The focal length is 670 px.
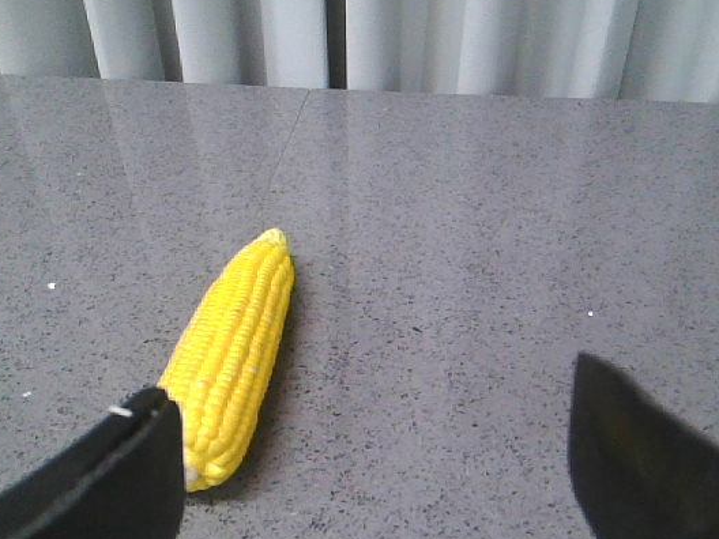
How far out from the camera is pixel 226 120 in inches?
24.51

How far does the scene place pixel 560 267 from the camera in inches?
17.39

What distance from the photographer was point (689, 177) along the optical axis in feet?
1.764

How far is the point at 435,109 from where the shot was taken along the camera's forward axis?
0.644 m

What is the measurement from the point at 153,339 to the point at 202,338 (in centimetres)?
8.1

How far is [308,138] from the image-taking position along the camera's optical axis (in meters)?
0.595

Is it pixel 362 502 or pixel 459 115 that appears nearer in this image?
pixel 362 502

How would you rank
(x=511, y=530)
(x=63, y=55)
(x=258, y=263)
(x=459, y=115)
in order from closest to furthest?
(x=511, y=530), (x=258, y=263), (x=459, y=115), (x=63, y=55)

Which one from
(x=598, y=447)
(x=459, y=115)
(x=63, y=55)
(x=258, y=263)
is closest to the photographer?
(x=598, y=447)

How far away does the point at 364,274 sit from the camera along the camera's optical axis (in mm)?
437

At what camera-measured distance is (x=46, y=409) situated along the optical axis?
0.346 m

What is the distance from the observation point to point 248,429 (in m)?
0.299

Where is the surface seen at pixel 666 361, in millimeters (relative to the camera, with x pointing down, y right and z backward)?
(51, 170, -373)

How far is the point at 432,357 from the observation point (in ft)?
1.235

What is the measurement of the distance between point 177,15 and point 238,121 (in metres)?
0.145

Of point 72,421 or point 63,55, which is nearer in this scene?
point 72,421

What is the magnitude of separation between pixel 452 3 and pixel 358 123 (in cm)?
15.3

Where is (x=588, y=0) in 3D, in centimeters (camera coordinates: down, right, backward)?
(-25.2, 21.5, -62.2)

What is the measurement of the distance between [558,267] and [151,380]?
0.262 metres

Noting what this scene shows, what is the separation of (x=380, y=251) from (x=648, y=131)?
30.9cm

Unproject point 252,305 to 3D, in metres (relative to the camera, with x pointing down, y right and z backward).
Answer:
(0.018, -0.054, -0.342)

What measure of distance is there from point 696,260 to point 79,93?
0.576 metres

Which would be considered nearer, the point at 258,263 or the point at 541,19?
the point at 258,263
